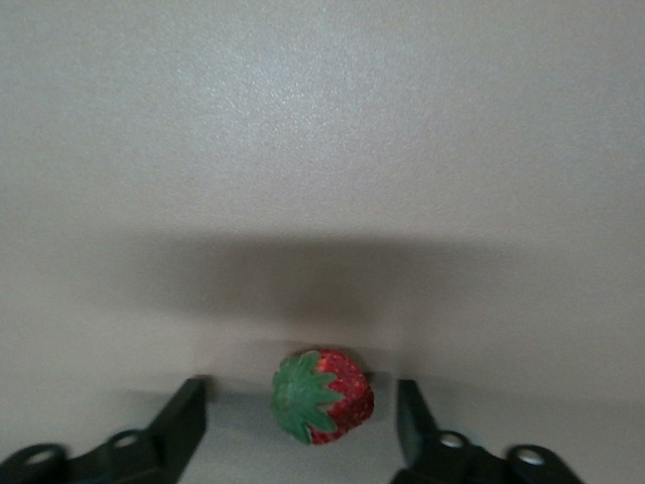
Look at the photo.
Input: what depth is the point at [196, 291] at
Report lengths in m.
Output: 0.141 m
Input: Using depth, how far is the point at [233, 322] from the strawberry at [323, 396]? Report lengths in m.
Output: 0.042 m
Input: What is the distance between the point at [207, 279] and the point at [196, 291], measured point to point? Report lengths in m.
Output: 0.006 m
